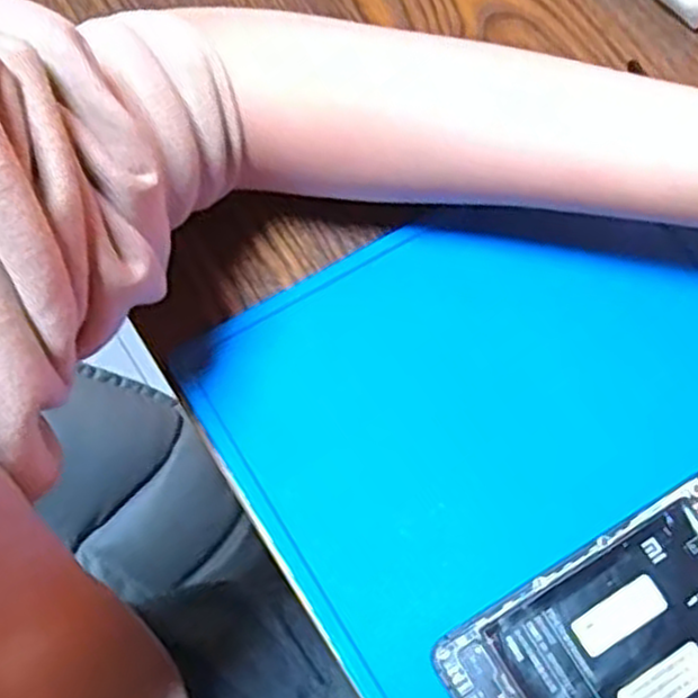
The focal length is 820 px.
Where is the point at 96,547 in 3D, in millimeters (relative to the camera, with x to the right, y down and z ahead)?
(-178, 145, 607)

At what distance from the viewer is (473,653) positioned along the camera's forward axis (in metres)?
0.249

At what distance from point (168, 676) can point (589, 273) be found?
0.936ft

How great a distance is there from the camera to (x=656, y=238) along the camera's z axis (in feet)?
0.999

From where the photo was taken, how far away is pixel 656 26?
35.4cm

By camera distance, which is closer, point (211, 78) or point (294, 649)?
point (211, 78)

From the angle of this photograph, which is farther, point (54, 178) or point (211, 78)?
point (211, 78)

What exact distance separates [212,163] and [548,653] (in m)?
0.190

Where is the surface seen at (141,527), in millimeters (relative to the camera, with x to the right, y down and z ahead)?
(-149, 133, 617)

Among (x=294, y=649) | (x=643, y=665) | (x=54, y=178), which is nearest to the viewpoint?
(x=54, y=178)

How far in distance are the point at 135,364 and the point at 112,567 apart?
155 millimetres

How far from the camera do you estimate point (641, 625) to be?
24.8 cm

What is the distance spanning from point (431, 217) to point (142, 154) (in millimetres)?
121

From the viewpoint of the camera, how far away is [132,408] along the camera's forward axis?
2.050 ft

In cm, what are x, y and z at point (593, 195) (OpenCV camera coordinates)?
(8.1, -5.0, 26.8)

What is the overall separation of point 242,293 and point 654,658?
197 millimetres

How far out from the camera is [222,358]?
30.5 cm

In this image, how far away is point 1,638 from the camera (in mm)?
252

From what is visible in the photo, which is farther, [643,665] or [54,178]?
[643,665]

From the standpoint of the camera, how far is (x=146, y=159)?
0.232 metres

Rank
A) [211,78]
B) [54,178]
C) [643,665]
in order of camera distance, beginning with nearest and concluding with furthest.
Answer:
[54,178]
[643,665]
[211,78]

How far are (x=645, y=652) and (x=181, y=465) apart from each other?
44.7cm

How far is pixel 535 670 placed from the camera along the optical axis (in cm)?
24.5
